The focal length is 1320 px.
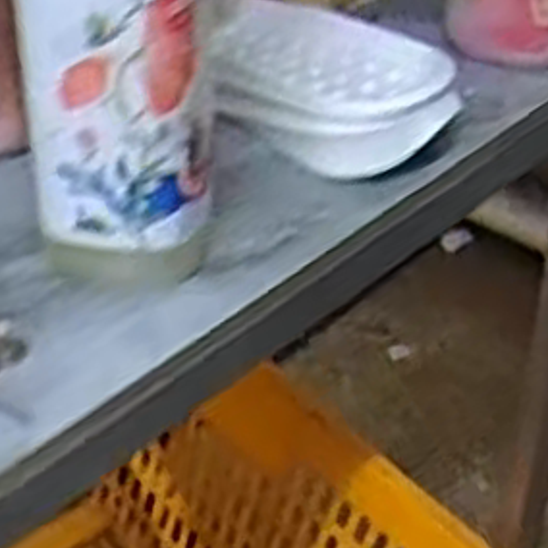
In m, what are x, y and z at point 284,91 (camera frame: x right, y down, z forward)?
(0.005, -0.091, 0.658)

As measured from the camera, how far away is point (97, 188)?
0.55m

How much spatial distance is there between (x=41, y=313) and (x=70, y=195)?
5.5 centimetres

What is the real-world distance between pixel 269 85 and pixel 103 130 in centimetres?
15.0

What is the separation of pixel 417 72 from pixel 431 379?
4.406ft

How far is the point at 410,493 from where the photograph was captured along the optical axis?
1.05 m

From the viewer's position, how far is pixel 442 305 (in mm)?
2005

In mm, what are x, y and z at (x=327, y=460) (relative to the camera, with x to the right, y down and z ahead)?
(44, 154, 1107)

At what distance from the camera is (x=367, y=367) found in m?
1.98

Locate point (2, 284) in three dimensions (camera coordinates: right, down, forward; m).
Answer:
(-0.117, 0.004, 0.582)

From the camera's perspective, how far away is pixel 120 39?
1.642 feet

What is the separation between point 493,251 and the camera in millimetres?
2102

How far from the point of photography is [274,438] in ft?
3.75

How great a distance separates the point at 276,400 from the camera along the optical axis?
1115 millimetres

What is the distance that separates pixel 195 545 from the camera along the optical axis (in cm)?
133.3

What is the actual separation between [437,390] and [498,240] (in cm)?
30.1

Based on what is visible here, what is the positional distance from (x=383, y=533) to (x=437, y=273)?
3.271 ft
